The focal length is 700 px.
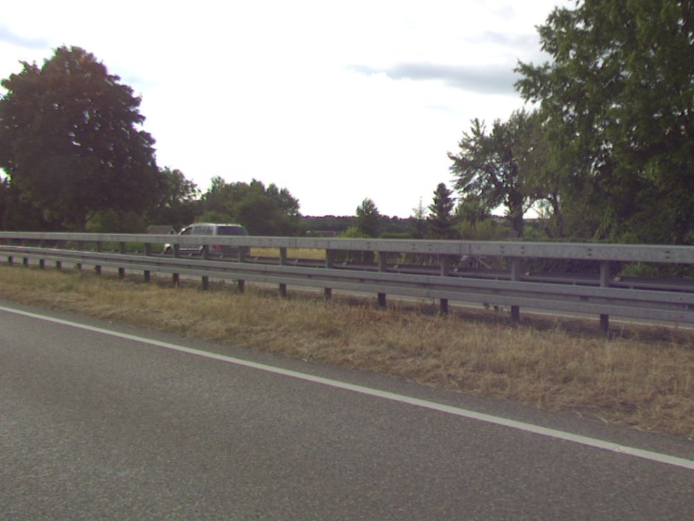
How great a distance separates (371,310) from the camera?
10.0m

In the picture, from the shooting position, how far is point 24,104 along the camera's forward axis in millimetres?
48486

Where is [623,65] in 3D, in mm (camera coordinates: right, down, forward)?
(7548, -5142, 17973)

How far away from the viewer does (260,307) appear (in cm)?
1137

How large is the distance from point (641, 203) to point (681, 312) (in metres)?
14.3

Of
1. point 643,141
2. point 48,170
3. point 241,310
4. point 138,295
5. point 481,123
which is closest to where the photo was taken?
point 241,310

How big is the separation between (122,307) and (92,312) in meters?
0.48

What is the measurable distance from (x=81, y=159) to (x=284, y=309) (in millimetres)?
42788

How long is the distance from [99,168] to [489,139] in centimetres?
3637

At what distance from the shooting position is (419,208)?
3812 centimetres

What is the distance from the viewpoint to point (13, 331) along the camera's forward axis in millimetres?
10270

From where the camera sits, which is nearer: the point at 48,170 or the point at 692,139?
the point at 692,139

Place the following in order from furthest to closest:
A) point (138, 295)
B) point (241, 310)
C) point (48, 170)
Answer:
point (48, 170)
point (138, 295)
point (241, 310)

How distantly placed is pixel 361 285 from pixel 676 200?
1526cm

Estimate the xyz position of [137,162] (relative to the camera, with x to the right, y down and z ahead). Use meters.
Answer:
(-14.45, -6.78, 51.46)

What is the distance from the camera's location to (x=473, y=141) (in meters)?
71.5

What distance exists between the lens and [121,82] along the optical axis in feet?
175

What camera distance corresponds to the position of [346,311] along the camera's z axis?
1089 centimetres

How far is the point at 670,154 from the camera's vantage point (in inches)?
694

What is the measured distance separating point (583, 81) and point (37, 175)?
38494 mm

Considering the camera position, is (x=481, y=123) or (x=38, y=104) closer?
(x=38, y=104)

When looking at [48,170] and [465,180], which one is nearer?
[48,170]

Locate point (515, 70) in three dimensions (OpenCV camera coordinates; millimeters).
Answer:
(5336, -5847, 21348)
